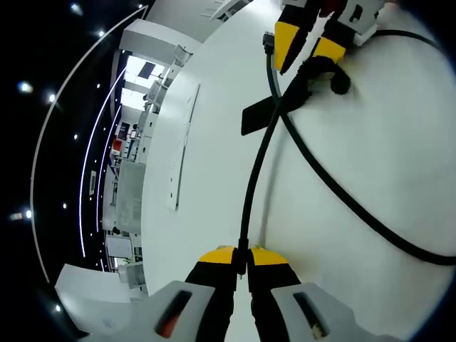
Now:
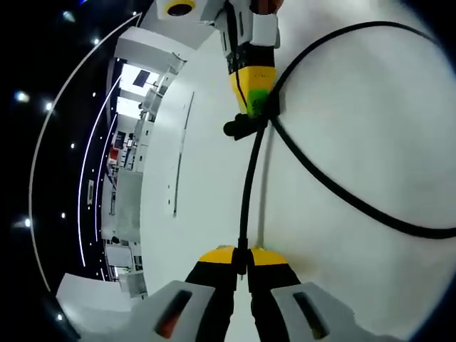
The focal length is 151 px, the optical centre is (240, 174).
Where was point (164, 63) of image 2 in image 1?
[170, 55]
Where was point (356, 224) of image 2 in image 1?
[362, 230]
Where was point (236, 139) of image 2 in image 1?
[243, 133]
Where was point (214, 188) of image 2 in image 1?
[218, 184]
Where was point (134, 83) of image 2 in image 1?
[139, 75]
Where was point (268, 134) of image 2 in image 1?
[279, 130]
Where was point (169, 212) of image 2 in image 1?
[171, 206]
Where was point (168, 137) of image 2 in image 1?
[172, 130]
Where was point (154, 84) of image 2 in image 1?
[159, 76]
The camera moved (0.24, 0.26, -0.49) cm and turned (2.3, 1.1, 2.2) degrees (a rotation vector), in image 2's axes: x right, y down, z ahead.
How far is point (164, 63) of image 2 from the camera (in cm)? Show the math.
Same point in image 1: (170, 55)
Lens distortion: too large to triangulate
Depth by eye ≈ 280.6 cm
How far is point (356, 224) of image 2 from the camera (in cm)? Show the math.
Same point in image 1: (362, 230)
Lens distortion: too large to triangulate
Depth by eye ≈ 7.0 cm
